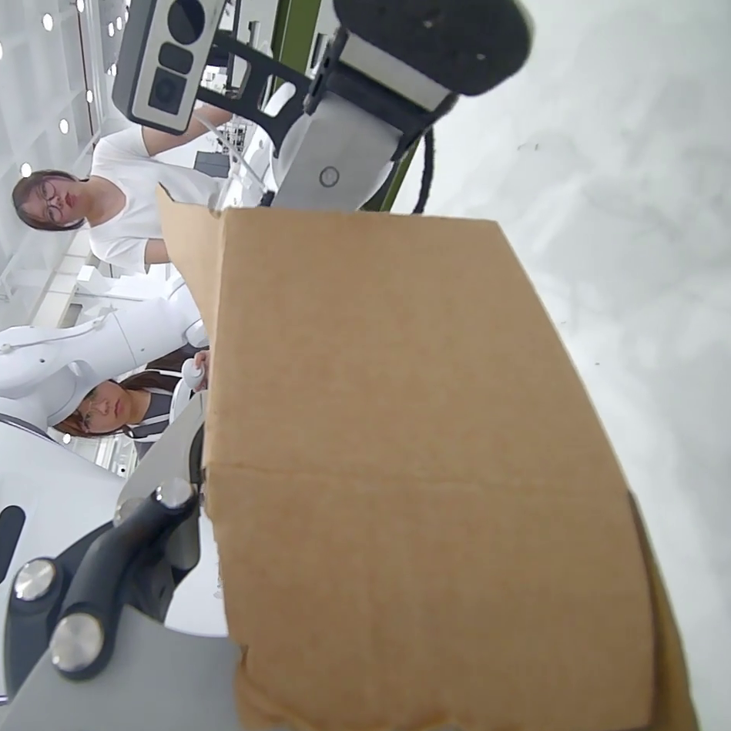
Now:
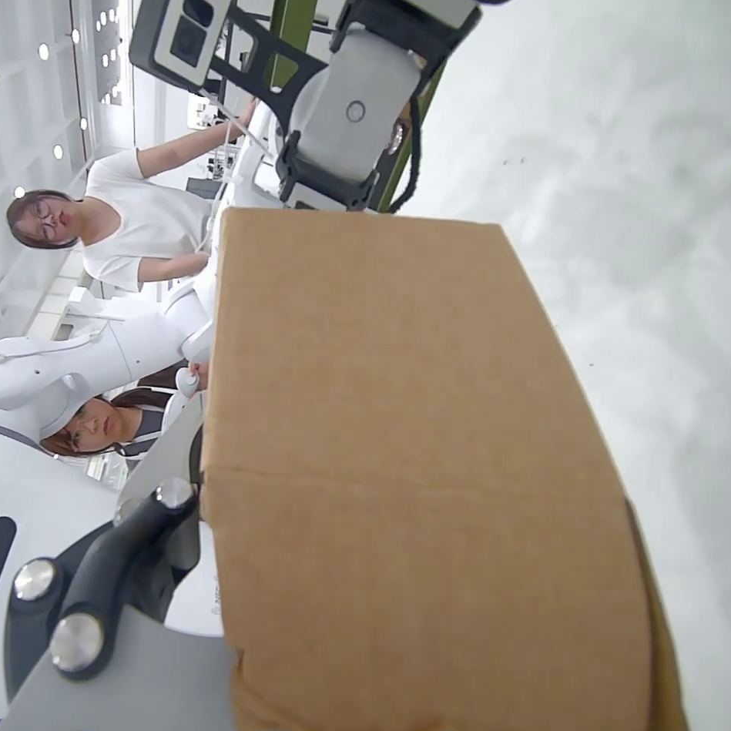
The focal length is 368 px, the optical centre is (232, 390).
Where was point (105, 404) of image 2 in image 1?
[116, 385]
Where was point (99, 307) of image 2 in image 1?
[108, 286]
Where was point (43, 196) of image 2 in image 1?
[48, 177]
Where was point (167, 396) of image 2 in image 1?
[175, 379]
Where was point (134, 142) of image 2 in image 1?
hidden
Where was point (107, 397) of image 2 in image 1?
[116, 380]
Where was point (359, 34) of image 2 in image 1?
moved
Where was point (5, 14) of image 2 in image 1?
out of view
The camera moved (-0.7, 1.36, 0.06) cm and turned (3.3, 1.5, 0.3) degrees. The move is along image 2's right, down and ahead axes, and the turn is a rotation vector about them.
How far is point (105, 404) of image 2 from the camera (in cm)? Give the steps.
In image 1: (116, 385)
Lens distortion: small
With the camera's turn undone = (116, 385) rotated by (-3.3, -1.5, -0.3) degrees = (105, 407)
Parallax in y = 407 - 404 = 3 px, too small to triangulate
Depth by eye ≈ 92.7 cm
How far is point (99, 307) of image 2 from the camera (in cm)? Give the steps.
In image 1: (108, 286)
Lens distortion: small
With the camera's turn undone = (108, 286) rotated by (-3.3, -1.5, -0.3) degrees = (99, 308)
Parallax in y = 308 - 307 = 1 px, too small to triangulate
Depth by eye ≈ 659.6 cm
